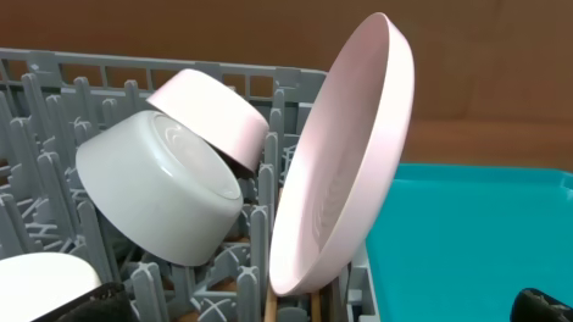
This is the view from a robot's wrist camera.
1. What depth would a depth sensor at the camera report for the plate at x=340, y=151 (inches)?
11.8
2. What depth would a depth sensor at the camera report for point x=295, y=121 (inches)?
19.0
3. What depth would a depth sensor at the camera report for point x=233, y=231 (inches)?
13.7
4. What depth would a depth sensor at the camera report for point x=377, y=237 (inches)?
14.2
